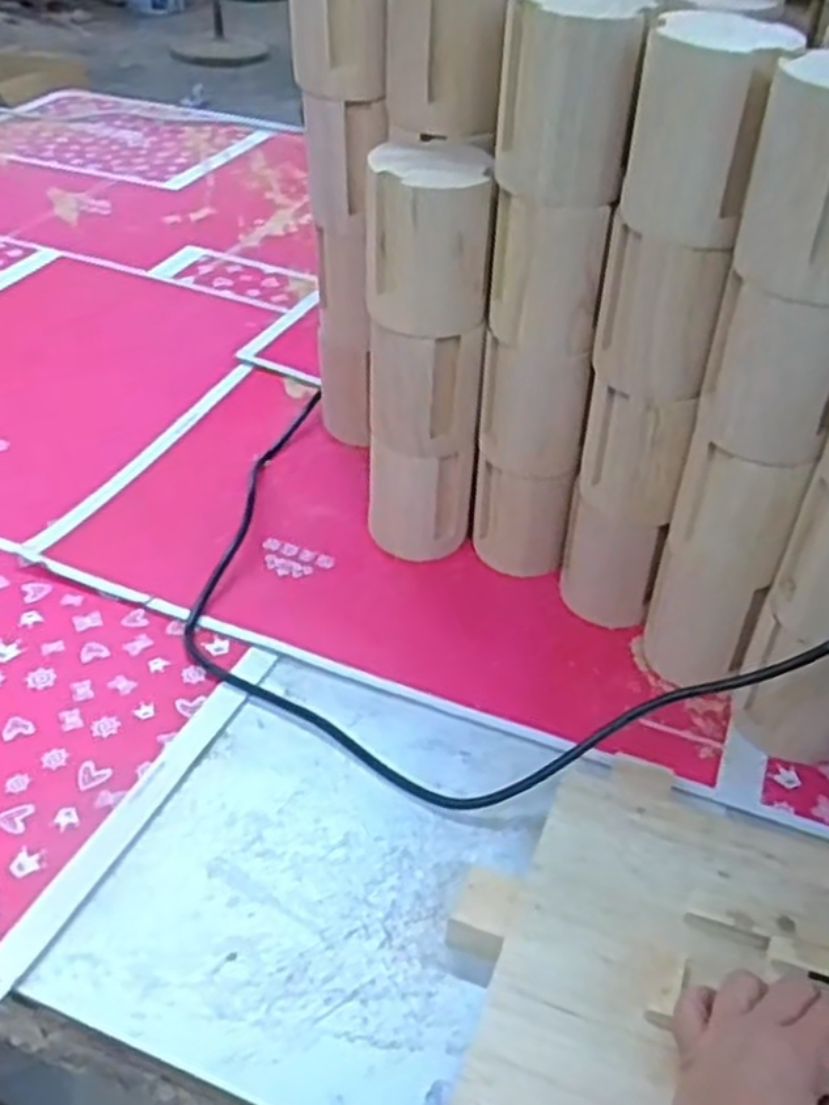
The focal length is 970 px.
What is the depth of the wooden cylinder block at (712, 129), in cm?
51.5
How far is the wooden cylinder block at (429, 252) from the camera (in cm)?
61.5
